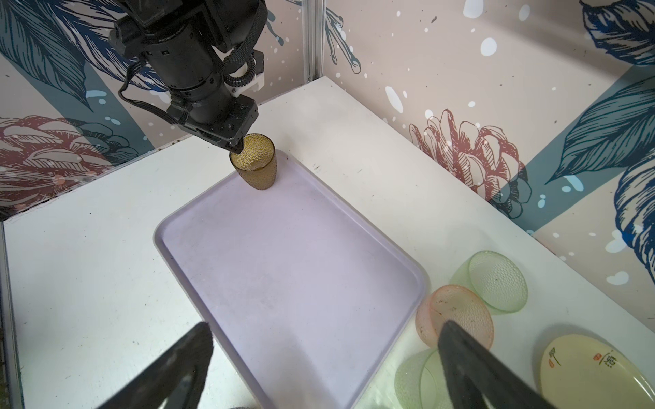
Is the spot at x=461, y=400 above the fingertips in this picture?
no

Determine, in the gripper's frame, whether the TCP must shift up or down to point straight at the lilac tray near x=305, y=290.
down

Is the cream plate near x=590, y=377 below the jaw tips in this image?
yes

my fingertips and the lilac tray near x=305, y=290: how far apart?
roughly 26.6 centimetres

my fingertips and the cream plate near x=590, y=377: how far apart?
roughly 44.3 centimetres

